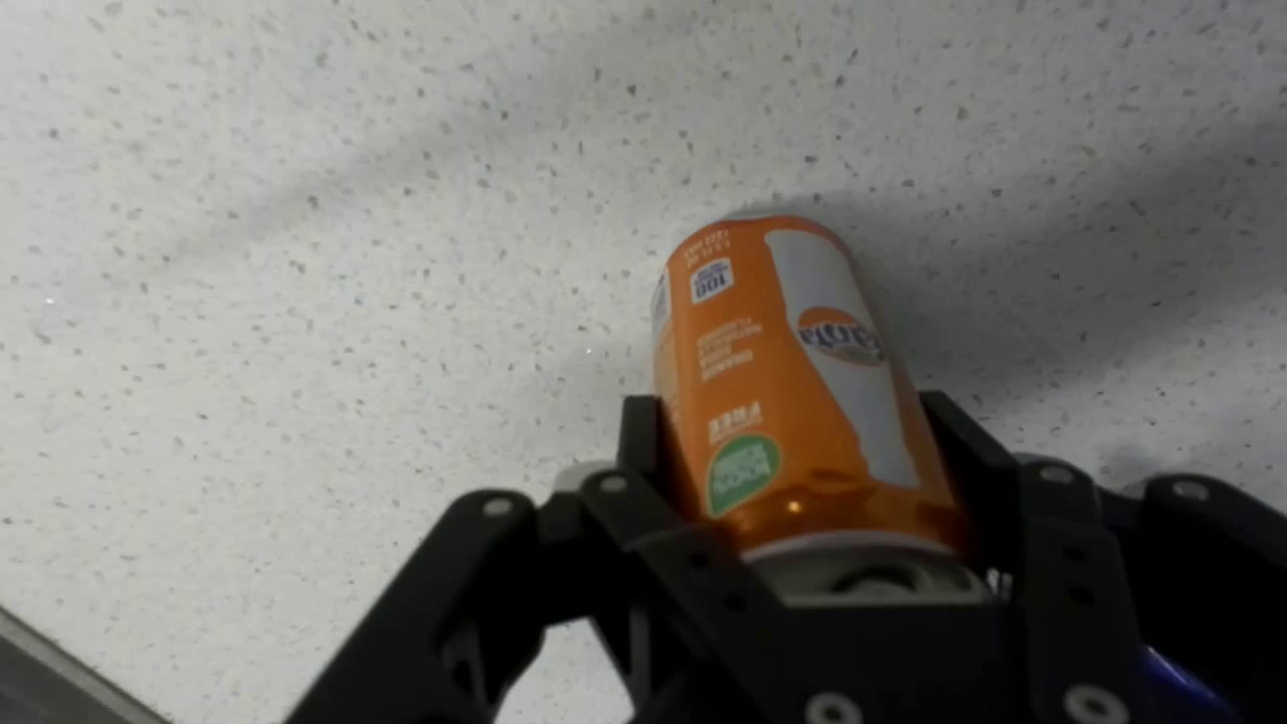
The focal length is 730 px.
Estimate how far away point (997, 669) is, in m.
0.083
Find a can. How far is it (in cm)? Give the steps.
Position in the image: (774, 362)
Edge pixels: (673, 480), (911, 384)
Apparent size = √((911 - 673)² + (480 - 384)²) = 257 px
Real size ≈ 5.1 cm
Depth = focal length × real size / apparent size = 730 × 5.1 / 257 = 14.5 cm
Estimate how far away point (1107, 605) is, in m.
0.083
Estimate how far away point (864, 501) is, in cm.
11.7
